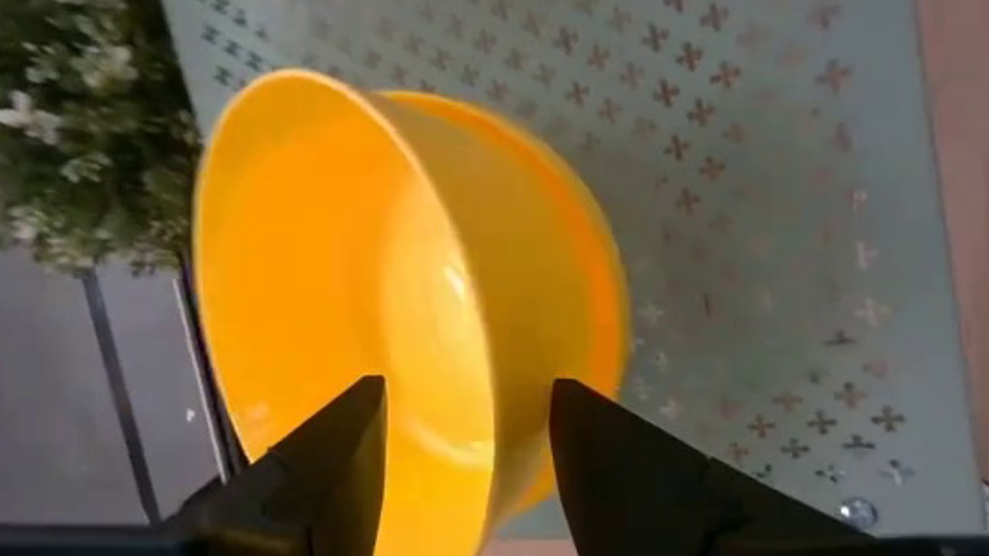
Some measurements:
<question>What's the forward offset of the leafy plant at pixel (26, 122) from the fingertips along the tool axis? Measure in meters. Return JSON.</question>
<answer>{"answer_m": 0.143}</answer>
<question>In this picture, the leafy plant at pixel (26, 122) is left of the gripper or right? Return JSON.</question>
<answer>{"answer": "left"}</answer>
